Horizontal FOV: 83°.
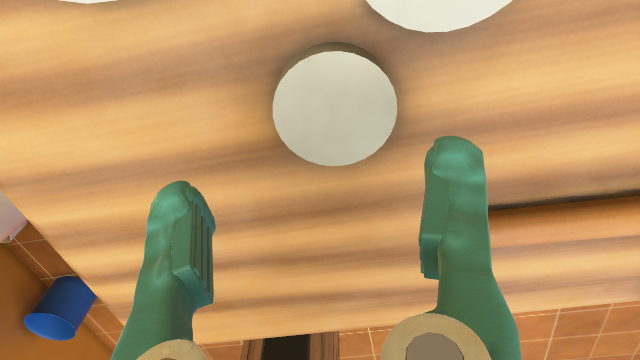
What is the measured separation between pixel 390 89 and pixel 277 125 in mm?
53

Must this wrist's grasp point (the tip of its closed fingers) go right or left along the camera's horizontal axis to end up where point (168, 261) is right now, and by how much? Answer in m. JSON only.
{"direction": "left", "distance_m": 0.037}

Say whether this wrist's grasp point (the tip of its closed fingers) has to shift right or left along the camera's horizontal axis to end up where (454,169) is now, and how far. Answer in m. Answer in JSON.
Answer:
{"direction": "right", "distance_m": 0.039}

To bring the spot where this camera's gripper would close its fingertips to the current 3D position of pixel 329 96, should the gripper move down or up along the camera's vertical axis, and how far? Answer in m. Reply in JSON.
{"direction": "up", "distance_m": 0.038}

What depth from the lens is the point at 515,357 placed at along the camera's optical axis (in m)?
0.06

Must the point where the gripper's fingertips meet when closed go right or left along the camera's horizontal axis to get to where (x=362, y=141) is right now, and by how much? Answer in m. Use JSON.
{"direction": "right", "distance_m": 0.022}

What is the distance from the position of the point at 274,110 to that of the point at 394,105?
53 mm

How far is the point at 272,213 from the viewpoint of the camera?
8.56 inches

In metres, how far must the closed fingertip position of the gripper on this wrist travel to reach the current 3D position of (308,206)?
0.09

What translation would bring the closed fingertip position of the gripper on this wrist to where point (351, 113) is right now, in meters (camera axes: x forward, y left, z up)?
(0.040, -0.017, 0.031)

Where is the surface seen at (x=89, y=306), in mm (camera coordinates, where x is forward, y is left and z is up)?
(1595, 1015, -557)

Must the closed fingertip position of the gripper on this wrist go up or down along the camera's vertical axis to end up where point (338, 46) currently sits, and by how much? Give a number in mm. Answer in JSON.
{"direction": "up", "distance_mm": 58}

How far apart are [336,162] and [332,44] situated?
55 millimetres

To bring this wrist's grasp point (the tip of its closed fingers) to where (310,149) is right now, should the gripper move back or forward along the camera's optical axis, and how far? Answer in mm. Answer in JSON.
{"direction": "forward", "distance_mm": 51}

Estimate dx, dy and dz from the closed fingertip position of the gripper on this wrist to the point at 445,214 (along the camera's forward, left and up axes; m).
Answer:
(-0.035, -0.033, -0.007)

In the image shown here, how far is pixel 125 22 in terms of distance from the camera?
155mm

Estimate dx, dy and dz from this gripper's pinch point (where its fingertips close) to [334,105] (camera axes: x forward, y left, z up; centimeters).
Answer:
(3.8, -0.9, 3.5)

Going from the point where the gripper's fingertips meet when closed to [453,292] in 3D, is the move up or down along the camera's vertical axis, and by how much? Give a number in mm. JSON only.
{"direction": "down", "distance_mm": 21}

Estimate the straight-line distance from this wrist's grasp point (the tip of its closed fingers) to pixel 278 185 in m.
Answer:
0.09

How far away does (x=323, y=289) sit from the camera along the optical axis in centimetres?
25.8
